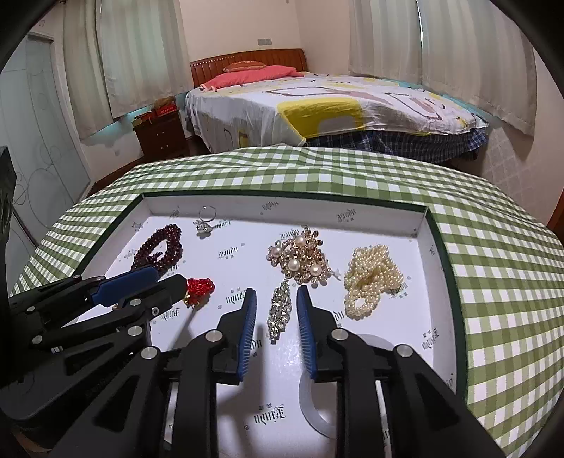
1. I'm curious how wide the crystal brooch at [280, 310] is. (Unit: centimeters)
roughly 1.5 cm
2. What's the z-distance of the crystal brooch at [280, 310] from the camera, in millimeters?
roughly 146 mm
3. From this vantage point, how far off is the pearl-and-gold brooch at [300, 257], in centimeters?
roughly 16.6 cm
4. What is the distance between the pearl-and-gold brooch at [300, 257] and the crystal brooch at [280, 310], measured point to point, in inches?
roughly 1.7 in
